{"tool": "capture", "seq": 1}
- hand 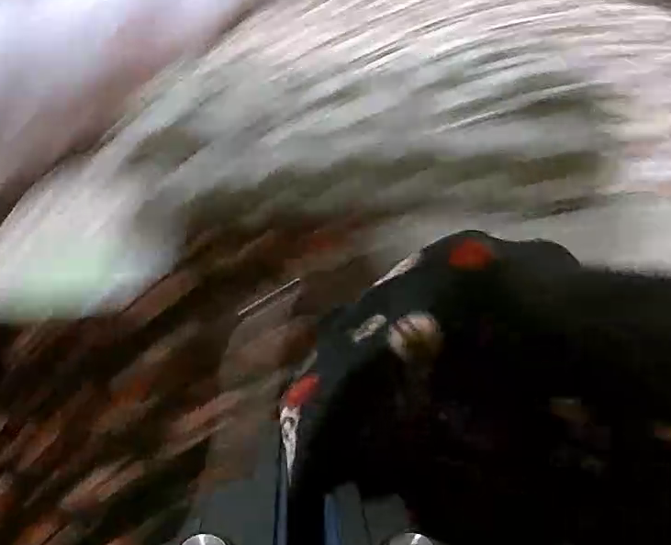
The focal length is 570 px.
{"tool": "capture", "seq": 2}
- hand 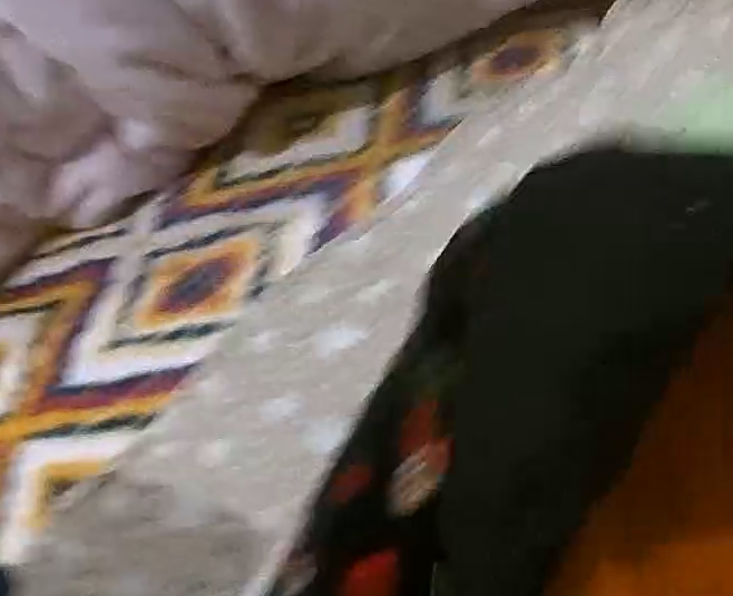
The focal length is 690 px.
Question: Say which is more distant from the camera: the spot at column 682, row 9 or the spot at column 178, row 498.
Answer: The spot at column 682, row 9.

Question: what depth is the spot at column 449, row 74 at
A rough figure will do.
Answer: Approx. 0.39 metres.

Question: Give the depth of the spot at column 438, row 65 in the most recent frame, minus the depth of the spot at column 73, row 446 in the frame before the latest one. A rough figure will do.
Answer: 0.11 metres.

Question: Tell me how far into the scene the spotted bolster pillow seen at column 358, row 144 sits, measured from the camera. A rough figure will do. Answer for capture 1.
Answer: Approx. 0.41 metres.

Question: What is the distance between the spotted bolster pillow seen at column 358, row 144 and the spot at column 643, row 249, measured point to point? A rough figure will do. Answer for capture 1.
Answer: Approx. 0.24 metres.

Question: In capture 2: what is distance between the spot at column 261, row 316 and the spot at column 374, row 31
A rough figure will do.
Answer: Approx. 0.20 metres.

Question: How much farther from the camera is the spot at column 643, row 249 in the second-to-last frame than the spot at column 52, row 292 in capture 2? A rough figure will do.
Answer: 0.08 metres.

